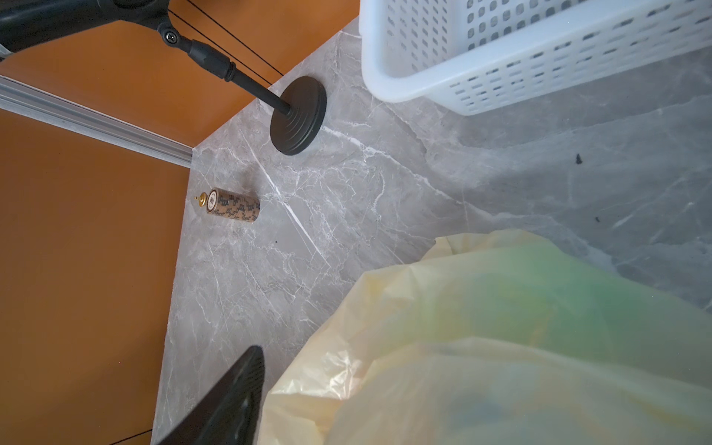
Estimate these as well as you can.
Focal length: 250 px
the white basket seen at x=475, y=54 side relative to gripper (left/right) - Right
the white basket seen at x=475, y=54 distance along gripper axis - 8.3cm
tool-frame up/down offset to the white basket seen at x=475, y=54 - Up by 9.9cm
